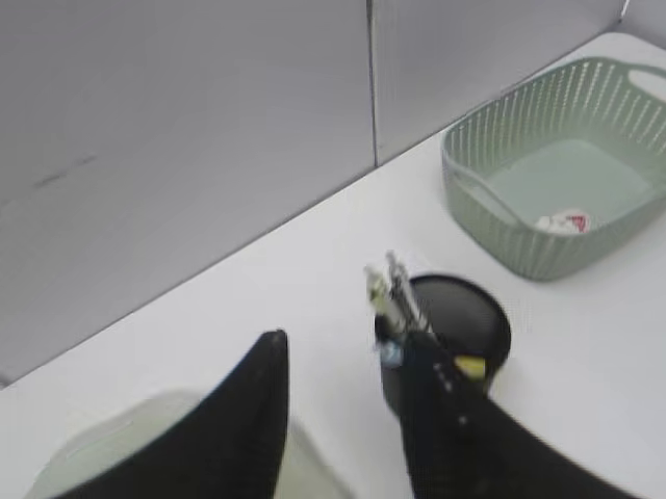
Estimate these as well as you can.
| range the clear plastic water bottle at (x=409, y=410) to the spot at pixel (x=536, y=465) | not found |
